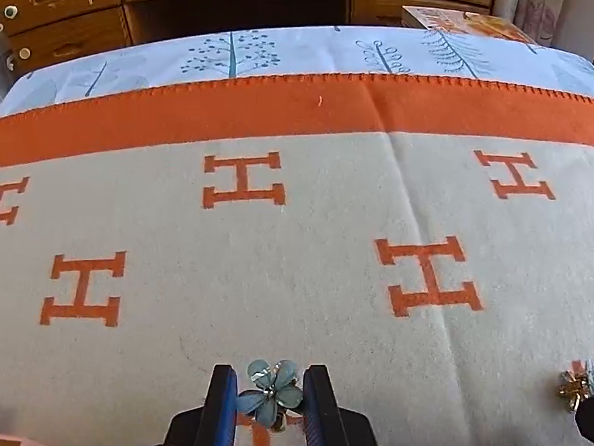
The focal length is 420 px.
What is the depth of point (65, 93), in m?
0.319
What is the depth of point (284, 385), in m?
0.120
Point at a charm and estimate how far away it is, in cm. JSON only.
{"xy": [274, 394], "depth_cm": 11.8}
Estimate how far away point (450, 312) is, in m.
0.179
